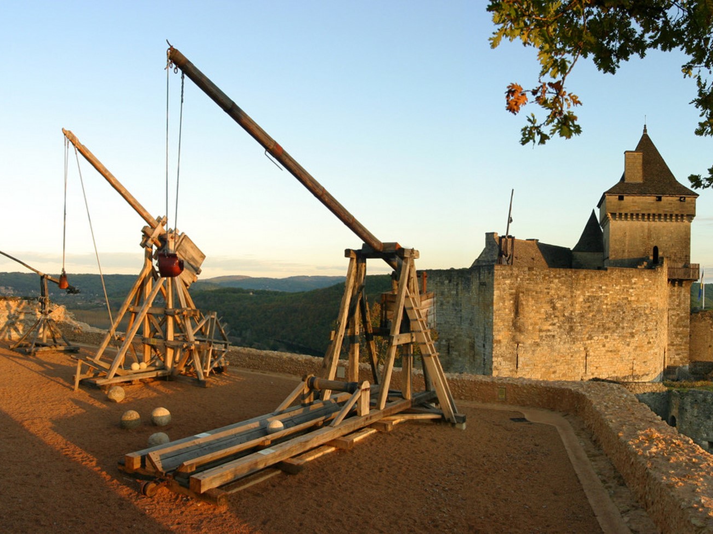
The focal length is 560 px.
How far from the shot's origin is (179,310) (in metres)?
11.1

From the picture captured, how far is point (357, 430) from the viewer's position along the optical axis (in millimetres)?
7152

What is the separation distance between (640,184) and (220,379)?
950 inches

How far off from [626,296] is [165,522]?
742 inches

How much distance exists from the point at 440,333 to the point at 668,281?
1140cm

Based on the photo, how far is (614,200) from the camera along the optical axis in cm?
2683

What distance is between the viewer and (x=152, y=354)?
1241cm

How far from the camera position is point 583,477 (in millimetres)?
5779

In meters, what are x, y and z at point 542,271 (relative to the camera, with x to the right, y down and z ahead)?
(6.36, 0.15, 18.87)

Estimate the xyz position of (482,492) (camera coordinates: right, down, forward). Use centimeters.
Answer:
(121, 216, 531)

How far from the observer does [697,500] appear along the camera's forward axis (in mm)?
3825

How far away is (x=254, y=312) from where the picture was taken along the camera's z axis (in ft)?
185

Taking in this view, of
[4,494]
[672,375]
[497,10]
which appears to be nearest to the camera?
[497,10]

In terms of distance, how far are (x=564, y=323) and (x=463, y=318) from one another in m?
3.64

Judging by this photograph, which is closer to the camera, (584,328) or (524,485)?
(524,485)

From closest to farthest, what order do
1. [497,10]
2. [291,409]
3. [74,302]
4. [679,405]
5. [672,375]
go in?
[497,10] → [291,409] → [679,405] → [672,375] → [74,302]

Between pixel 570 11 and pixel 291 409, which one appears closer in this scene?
pixel 570 11

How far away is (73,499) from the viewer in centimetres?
494

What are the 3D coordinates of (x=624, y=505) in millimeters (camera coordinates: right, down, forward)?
(2453, 2179, 4993)

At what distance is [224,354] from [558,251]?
21733 mm

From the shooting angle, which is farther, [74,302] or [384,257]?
[74,302]

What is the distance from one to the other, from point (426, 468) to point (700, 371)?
23.7m

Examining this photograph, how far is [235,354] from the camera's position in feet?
42.0
